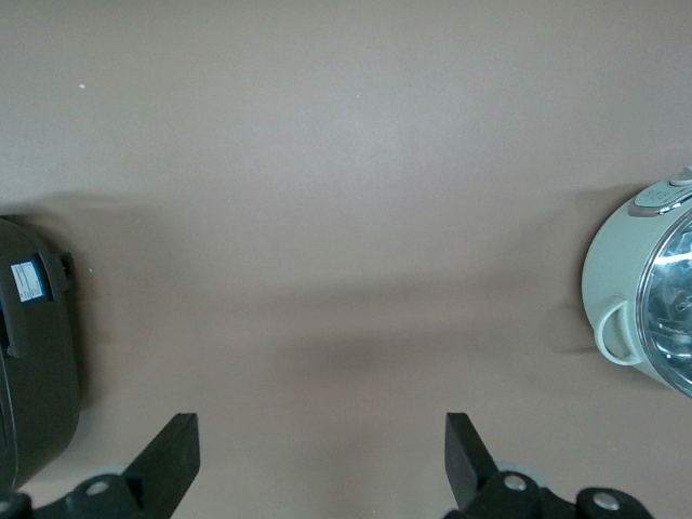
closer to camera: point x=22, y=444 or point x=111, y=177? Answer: point x=22, y=444
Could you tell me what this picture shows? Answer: A robot gripper's two black fingers reach over a plain greyish-beige surface, with a dark rounded object at the left edge and a pale green pot-like appliance with a clear top at the right edge.
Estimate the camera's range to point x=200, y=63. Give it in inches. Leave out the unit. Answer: 20.8
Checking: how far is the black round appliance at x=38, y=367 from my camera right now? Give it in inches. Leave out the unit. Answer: 19.7
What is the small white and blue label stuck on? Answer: The label is on the dark rounded object at the left.
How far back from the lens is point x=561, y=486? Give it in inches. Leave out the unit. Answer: 23.1
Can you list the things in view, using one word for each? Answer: Gripper, appliance, container, surface, label
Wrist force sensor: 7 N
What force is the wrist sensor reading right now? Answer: 7 N
